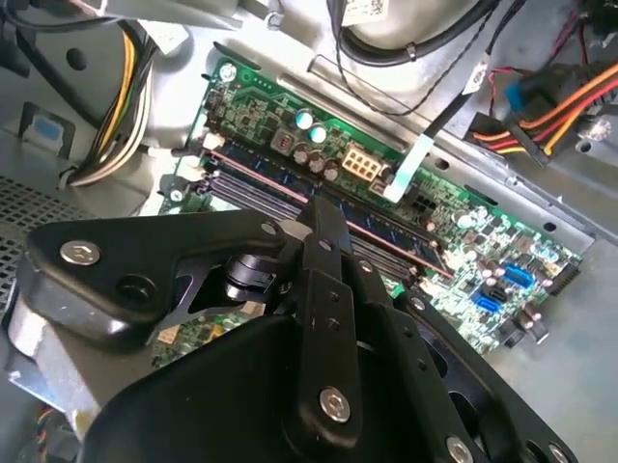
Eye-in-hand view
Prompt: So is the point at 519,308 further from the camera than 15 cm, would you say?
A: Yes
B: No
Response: A

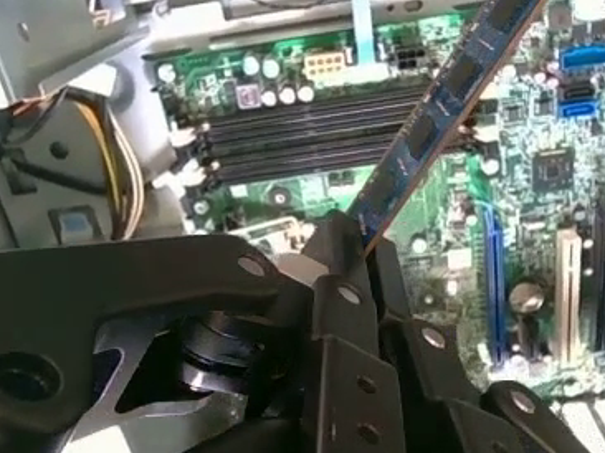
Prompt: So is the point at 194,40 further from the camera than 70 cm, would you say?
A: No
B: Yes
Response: A

